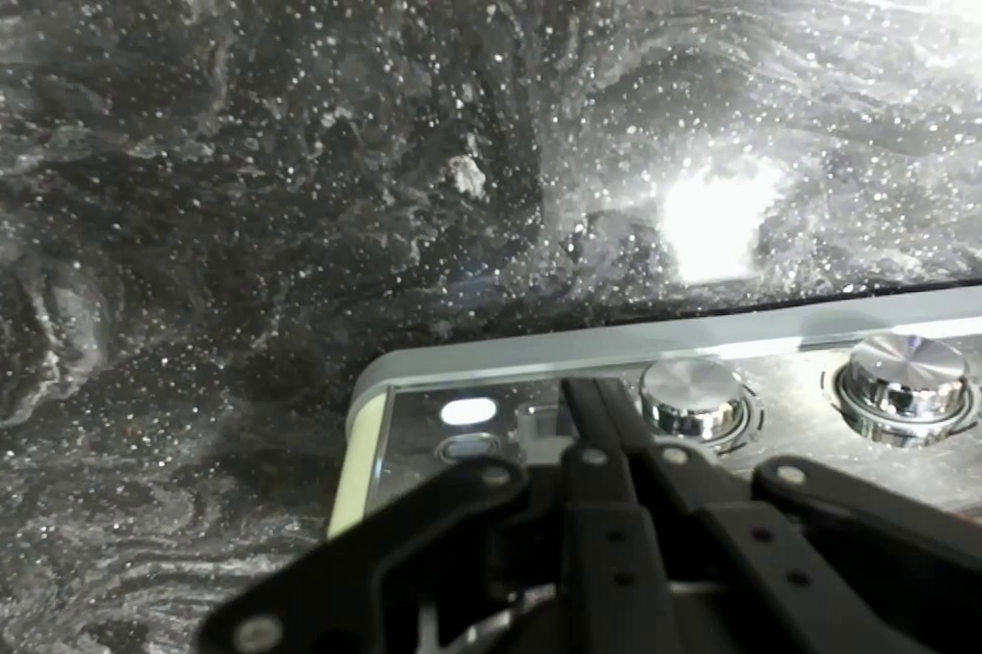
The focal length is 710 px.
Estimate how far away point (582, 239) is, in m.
0.227
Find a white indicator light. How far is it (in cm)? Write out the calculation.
Position in the image: (467, 411)
Endpoints: (439, 415), (497, 408)
Span in the image = sqrt((497 - 439)**2 + (415 - 408)**2) = 58 px
True span ~ 1.7 cm
Distance = focal length * true span / span in the image = 710 * 1.7 / 58 = 20.8 cm
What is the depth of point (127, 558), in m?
0.313
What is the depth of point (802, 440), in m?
0.192
